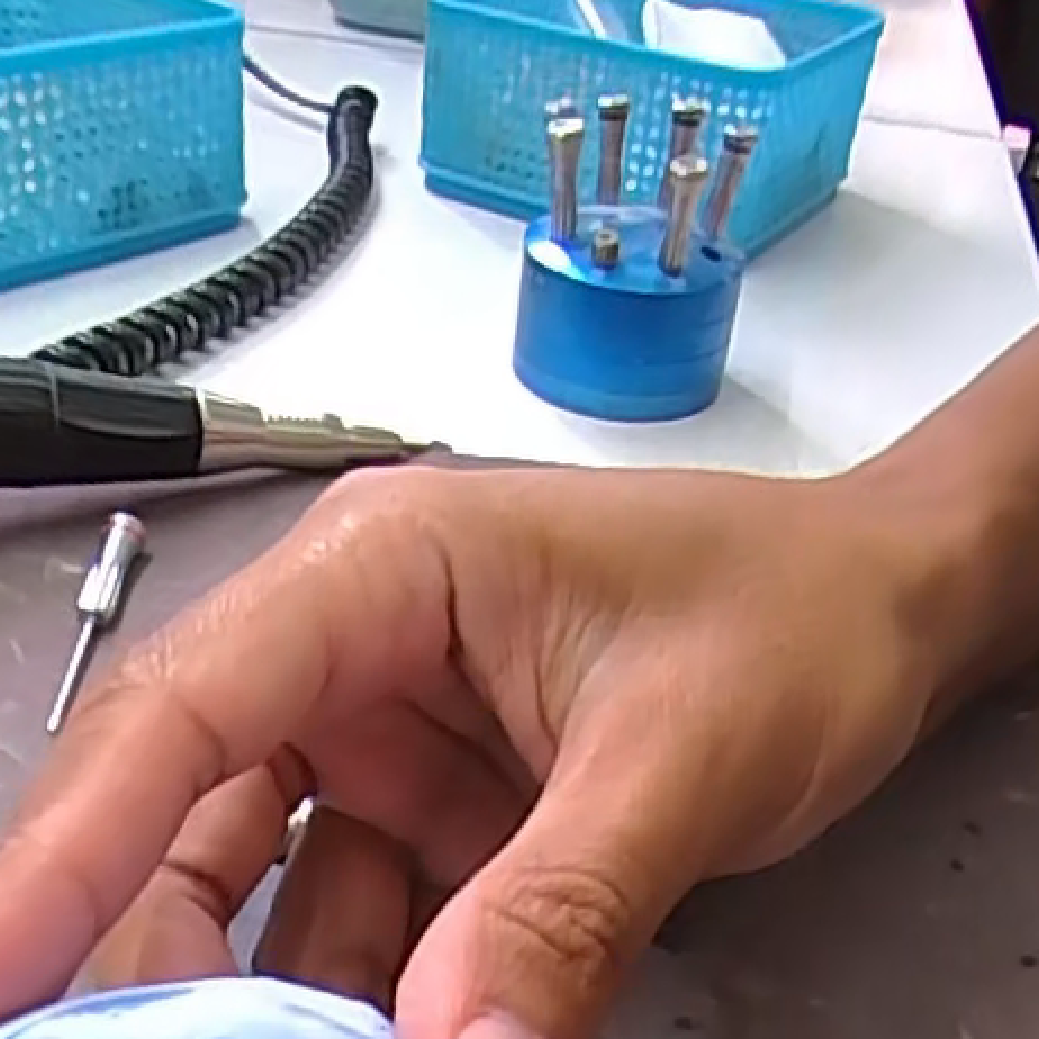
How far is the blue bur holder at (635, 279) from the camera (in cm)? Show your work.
Edge pixels: (622, 95), (590, 417)
True span ≈ 8.6 cm
Span in the image = √((622 − 590)² + (417 − 95)²) = 324 px
Focal length ≈ 1380 px
Depth = focal length × true span / span in the image = 1380 × 8.6 / 324 = 36.6 cm
